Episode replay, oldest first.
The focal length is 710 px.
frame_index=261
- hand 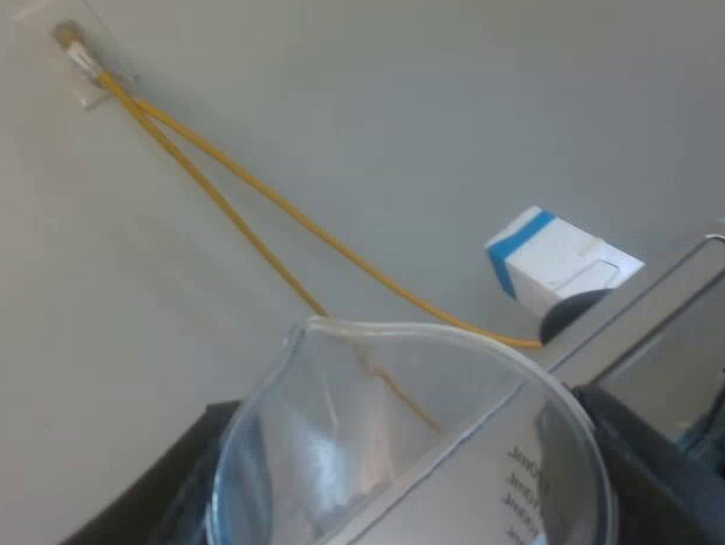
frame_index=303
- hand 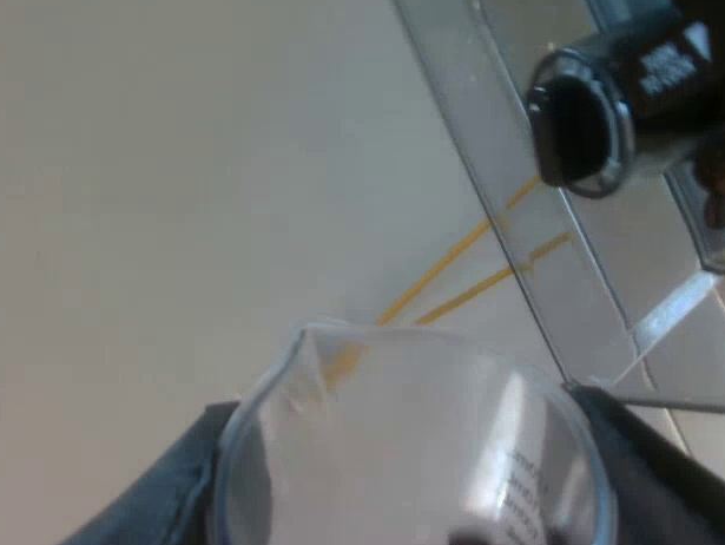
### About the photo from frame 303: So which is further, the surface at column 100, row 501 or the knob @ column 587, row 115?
The farther one is the surface at column 100, row 501.

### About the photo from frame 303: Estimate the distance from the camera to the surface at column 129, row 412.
0.814 m or so.

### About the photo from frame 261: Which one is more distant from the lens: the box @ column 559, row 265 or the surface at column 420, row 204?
I'd go with the surface at column 420, row 204.

